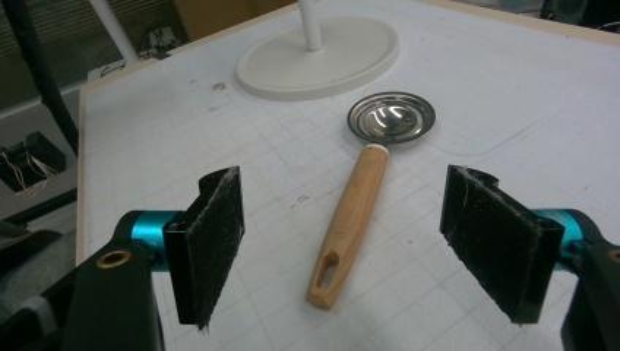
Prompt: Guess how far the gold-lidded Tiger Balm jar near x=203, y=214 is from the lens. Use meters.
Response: I can't find the gold-lidded Tiger Balm jar in this picture.

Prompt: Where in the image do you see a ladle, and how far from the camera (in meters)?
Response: x=358, y=204, 0.200 metres

